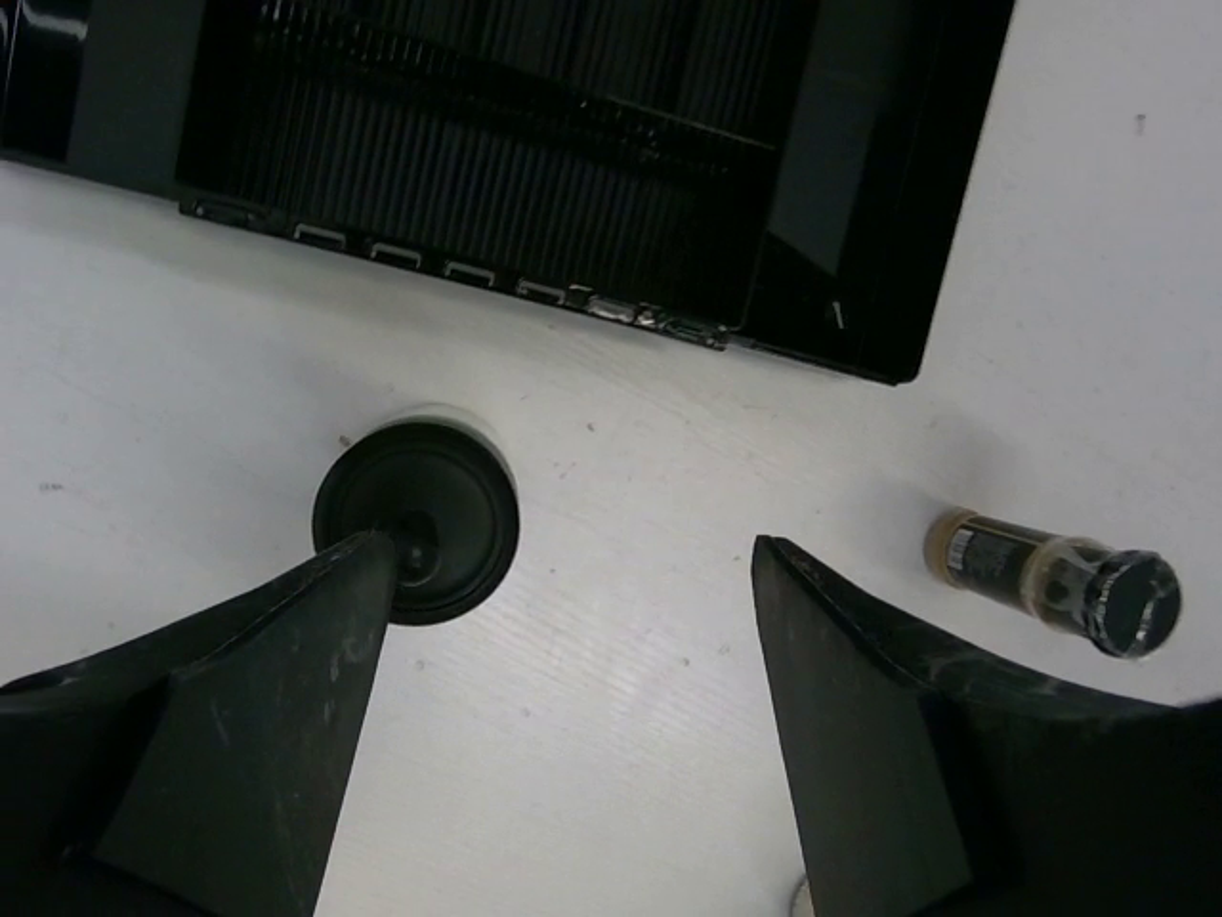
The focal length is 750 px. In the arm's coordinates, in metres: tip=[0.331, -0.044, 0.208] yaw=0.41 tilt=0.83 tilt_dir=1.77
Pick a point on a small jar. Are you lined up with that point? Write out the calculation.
Small jar: pixel (1093, 591)
Spot straight below the gripper: (520, 497)
Offset right in the image ≈ 0.209 m
Offset up in the image ≈ -0.038 m
Image right, in the arm's axes = (cos(yaw), sin(yaw)) = (cos(0.41), sin(0.41)) = (0.917, 0.399)
Image up, in the arm's axes = (-sin(yaw), cos(yaw)) = (-0.399, 0.917)
Move = offset right × image right + offset up × image up = 0.209 × (0.917, 0.399) + (-0.038) × (-0.399, 0.917) = (0.207, 0.049) m
Goal = tip + move = (0.331, -0.044) + (0.207, 0.049) = (0.538, 0.005) m
Length of the move = √(0.207² + 0.049²) = 0.213 m
Lined up (within 0.02 m)? 0.213 ≥ 0.02, so no
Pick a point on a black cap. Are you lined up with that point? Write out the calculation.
Black cap: pixel (1135, 600)
Spot straight below the gripper: (520, 497)
Offset right in the image ≈ 0.224 m
Offset up in the image ≈ -0.043 m
Image right, in the arm's axes = (cos(yaw), sin(yaw)) = (cos(0.41), sin(0.41)) = (0.917, 0.399)
Image up, in the arm's axes = (-sin(yaw), cos(yaw)) = (-0.399, 0.917)
Move = offset right × image right + offset up × image up = 0.224 × (0.917, 0.399) + (-0.043) × (-0.399, 0.917) = (0.223, 0.050) m
Goal = tip + move = (0.331, -0.044) + (0.223, 0.050) = (0.554, 0.006) m
Length of the move = √(0.223² + 0.050²) = 0.229 m
Lined up (within 0.02 m)? 0.229 ≥ 0.02, so no
